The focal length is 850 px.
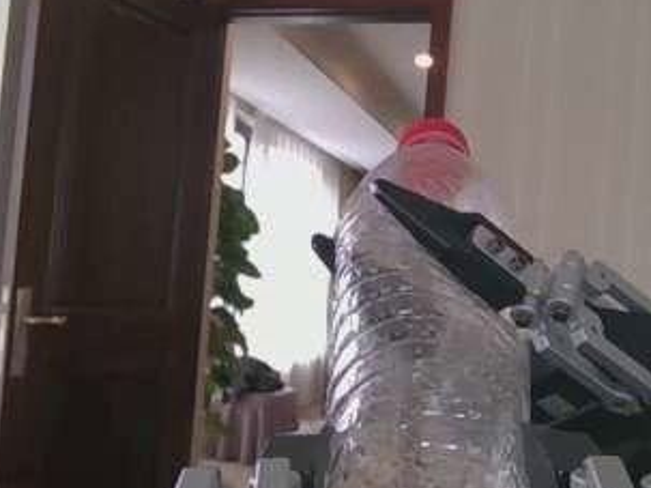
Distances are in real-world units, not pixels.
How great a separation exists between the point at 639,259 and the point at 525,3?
33.52 inches

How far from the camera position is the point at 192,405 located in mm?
2899

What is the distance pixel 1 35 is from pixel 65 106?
253 millimetres

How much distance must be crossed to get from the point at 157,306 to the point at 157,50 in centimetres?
81.3

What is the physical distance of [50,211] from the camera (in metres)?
2.332

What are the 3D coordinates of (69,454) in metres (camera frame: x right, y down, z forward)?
(-0.727, 0.602, 2.456)

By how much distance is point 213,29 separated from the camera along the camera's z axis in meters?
2.883

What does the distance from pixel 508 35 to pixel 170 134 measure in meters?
1.111

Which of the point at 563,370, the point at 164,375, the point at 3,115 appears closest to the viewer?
the point at 563,370

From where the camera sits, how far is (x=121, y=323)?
2.616m

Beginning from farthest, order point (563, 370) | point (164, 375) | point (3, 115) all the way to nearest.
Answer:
1. point (164, 375)
2. point (3, 115)
3. point (563, 370)

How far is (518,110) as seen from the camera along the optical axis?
8.349 feet

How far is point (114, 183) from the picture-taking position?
8.353ft

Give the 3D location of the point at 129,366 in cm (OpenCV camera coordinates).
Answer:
(-60.2, 38.0, 266.1)

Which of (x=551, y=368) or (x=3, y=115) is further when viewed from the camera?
(x=3, y=115)

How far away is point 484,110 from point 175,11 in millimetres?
1037

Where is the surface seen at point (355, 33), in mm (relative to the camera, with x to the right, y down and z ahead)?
(108, -735, 2968)

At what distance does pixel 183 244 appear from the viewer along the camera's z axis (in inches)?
112.83

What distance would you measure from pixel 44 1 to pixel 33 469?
1248mm

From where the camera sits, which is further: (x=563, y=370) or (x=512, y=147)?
(x=512, y=147)

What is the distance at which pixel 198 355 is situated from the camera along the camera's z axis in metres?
2.892

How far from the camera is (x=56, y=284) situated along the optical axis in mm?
2371

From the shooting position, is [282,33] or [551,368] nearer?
[551,368]
